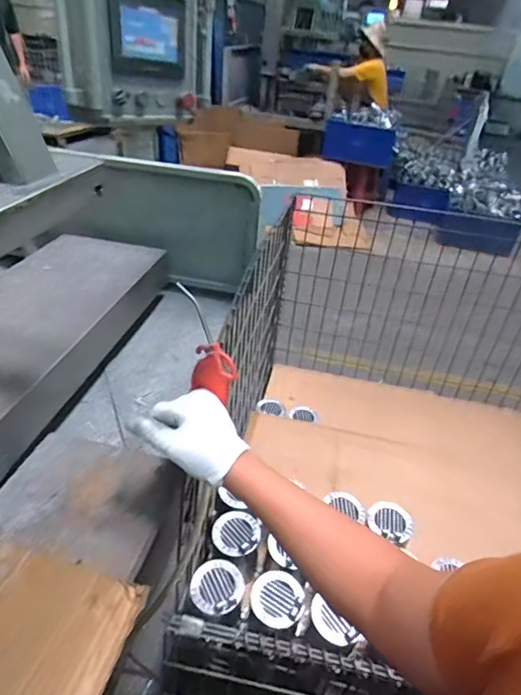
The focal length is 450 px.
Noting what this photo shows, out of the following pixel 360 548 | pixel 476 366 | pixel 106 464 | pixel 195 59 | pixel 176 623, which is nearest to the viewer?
pixel 360 548

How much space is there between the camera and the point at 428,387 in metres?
1.590

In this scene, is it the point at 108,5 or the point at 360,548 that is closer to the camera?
the point at 360,548

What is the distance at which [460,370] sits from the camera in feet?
5.038

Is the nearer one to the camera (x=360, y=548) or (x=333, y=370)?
(x=360, y=548)

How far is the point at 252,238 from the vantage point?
0.956 meters

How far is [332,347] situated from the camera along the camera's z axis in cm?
155.6

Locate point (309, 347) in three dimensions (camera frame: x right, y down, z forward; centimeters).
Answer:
(17.2, -0.1, 156.0)

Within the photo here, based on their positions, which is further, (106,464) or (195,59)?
(195,59)

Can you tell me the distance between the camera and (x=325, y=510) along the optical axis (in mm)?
463

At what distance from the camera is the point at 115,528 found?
1.685ft

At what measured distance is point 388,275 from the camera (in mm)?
1352

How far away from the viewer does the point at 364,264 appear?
1354 mm

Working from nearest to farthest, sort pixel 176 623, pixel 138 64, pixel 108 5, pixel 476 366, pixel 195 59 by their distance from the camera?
pixel 176 623
pixel 108 5
pixel 138 64
pixel 195 59
pixel 476 366

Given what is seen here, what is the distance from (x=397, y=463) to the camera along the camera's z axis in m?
1.144

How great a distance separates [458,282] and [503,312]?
176 mm

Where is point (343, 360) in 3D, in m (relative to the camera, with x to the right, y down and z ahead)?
(0.291, 0.046, 1.579)

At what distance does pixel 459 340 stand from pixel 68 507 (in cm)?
131.2

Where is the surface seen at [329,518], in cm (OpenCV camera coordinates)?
(7.0, 17.3, 45.6)

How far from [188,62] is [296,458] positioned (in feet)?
3.129

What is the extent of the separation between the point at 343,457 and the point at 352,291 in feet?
1.805

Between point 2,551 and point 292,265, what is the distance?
43.54 inches

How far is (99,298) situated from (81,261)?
0.129 meters
